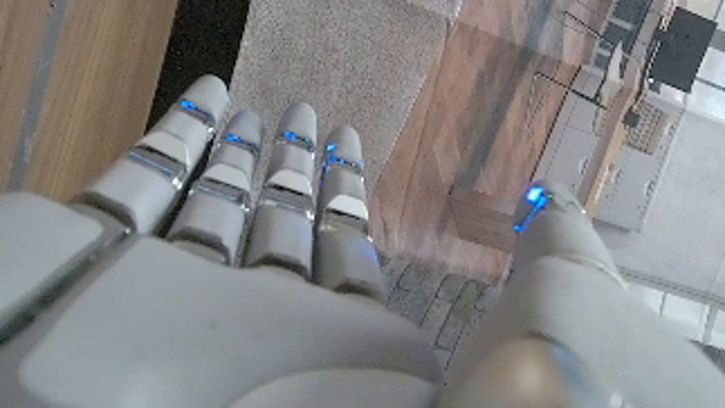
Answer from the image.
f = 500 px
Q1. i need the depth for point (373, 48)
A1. Approx. 18.8 inches.

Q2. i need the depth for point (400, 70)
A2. Approx. 19.2 inches.

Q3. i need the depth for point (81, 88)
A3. Approx. 12.4 inches.

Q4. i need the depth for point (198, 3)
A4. Approx. 19.2 inches.

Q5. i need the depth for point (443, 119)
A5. Approx. 19.9 inches.

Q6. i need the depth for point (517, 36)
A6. Approx. 19.5 inches.

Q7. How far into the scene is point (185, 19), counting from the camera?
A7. Approx. 19.4 inches.

